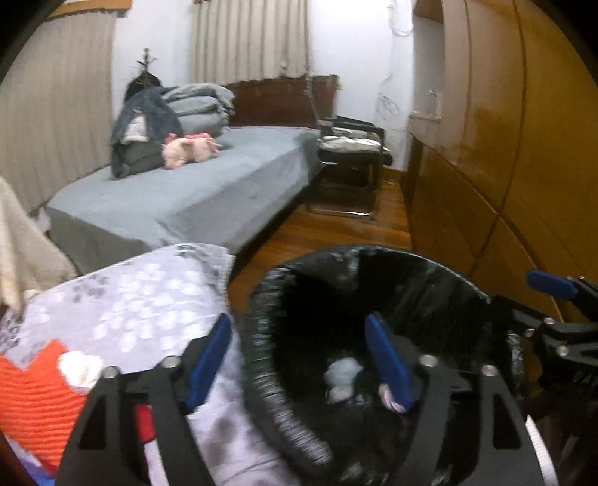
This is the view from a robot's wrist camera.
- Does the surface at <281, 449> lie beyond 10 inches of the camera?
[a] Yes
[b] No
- [b]
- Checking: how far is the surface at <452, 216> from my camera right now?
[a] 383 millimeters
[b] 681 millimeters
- [b]
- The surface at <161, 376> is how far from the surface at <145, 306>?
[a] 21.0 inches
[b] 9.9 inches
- [b]
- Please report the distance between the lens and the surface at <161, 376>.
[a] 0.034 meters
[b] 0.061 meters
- [b]
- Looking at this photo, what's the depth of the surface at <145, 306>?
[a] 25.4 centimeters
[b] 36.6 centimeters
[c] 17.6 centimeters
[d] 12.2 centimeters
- [a]
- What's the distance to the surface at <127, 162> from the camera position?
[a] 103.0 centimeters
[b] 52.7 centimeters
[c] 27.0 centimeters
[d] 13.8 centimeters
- [a]
